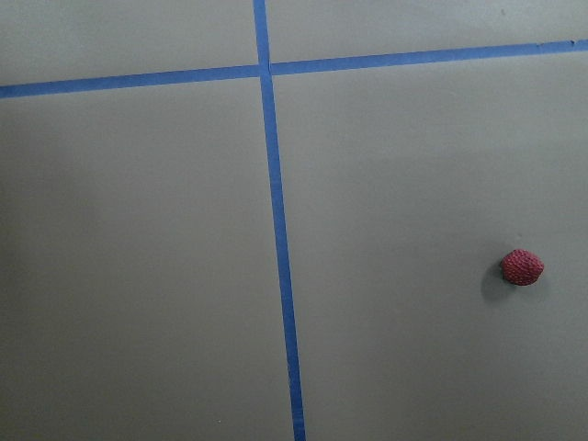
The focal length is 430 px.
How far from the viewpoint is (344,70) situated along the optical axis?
1.169 ft

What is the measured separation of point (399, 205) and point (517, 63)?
157 mm

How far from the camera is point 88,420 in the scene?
361mm

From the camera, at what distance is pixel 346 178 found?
36.0cm

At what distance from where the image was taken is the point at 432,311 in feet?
1.208

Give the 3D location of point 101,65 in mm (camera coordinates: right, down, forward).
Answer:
(-158, -129, 348)

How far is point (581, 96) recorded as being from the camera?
1.200ft

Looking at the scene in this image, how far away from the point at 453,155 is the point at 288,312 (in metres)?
0.194

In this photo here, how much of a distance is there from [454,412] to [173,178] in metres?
0.315

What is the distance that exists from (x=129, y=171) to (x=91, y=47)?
4.13 inches

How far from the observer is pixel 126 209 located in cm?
35.4

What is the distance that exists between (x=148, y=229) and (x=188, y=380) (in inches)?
5.23

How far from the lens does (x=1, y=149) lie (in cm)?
34.8

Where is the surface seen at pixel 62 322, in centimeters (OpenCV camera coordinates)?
(-19.4, 8.4, 35.6)

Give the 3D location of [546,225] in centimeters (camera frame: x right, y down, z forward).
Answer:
(21.8, 0.2, 36.9)

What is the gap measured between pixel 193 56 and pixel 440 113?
211 millimetres

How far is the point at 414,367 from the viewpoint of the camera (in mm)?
370

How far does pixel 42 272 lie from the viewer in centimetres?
35.4
